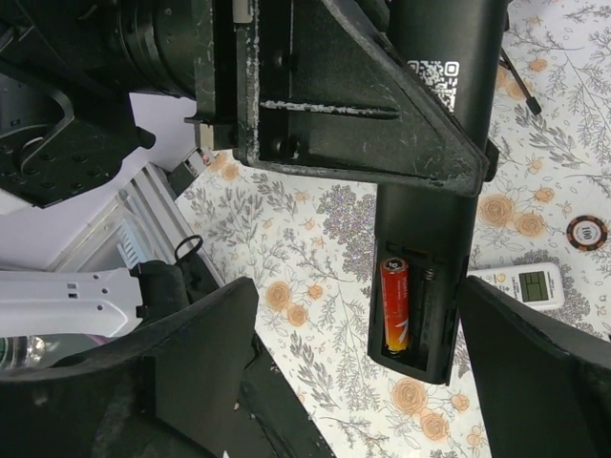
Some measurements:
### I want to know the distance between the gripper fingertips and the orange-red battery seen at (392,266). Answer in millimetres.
20

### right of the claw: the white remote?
Yep.

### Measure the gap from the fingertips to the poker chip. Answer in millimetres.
386

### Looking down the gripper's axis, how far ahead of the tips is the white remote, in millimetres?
156

